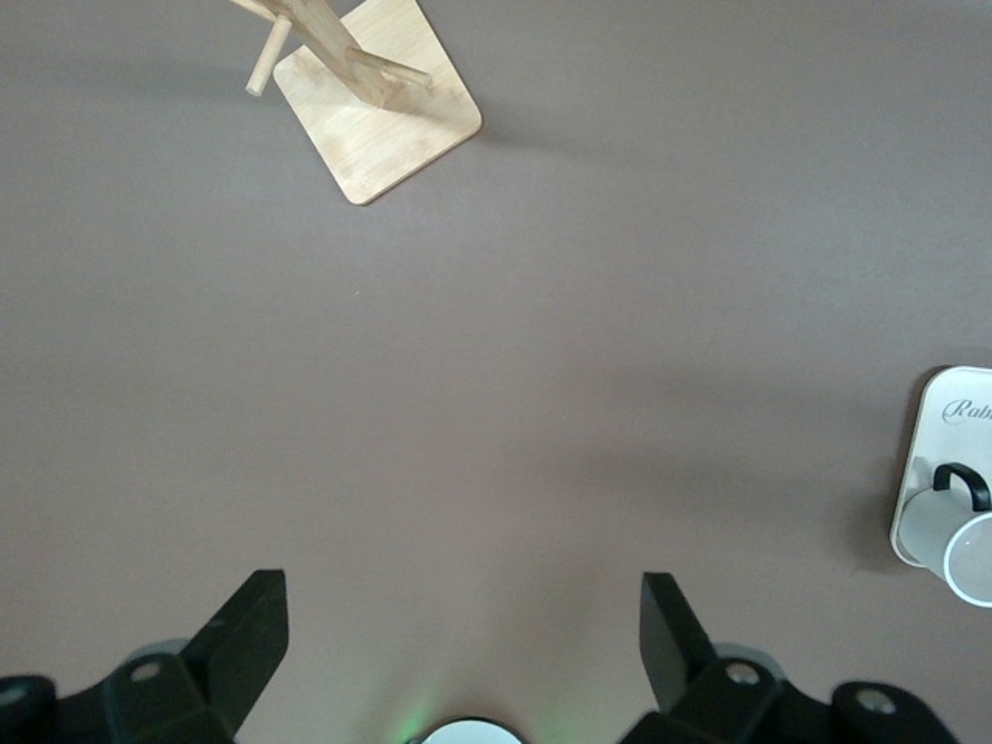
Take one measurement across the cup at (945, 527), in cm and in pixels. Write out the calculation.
Physical span ≈ 12.1 cm
Edge pixels: (945, 464), (945, 582)
Span in pixels = 582 - 464 = 118 px
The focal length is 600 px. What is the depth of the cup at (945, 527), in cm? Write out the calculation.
Distance from the camera = focal length · physical span / span in pixels = 600 · 12.1 / 118 = 61.5 cm
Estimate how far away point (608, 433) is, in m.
0.65
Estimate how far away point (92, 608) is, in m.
0.73
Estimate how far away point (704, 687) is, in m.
0.10
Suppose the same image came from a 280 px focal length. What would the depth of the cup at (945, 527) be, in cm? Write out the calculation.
Distance from the camera = focal length · physical span / span in pixels = 280 · 12.1 / 118 = 28.7 cm
